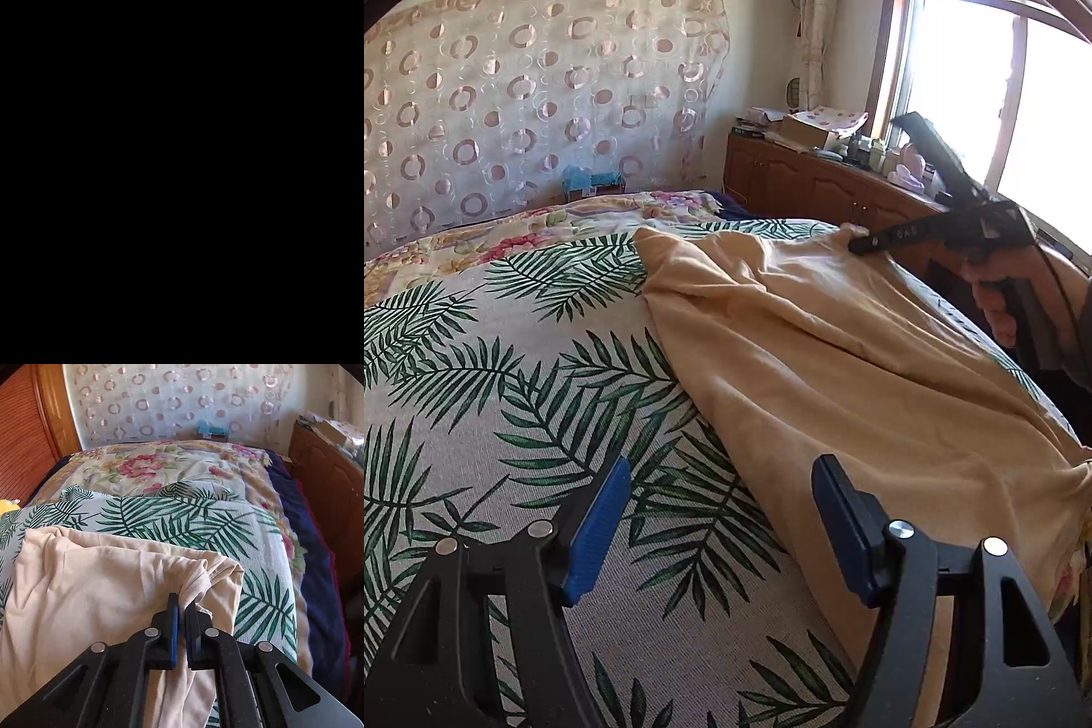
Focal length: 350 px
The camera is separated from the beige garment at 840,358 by 188 millimetres.
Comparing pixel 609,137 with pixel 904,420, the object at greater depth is pixel 609,137.
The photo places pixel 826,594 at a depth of 105 millimetres.
